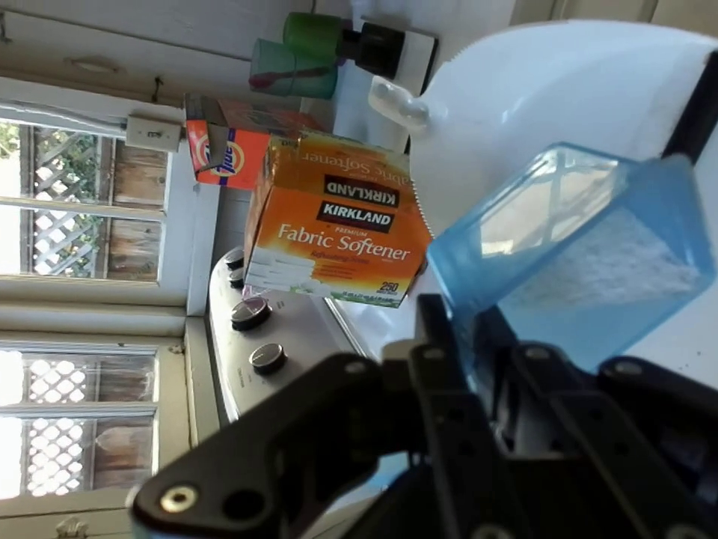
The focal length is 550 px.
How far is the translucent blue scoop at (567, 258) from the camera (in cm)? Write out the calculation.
Physical span ≈ 7.3 cm
Endpoints: (446, 300), (702, 213)
Apparent span = √((702 − 446)² + (300 − 213)²) = 270 px
Distance from the camera = focal length × physical span / apparent span = 550 × 7.3 / 270 = 14.9 cm
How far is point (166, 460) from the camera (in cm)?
95.9
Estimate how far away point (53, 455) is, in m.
1.143
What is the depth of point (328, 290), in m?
0.596
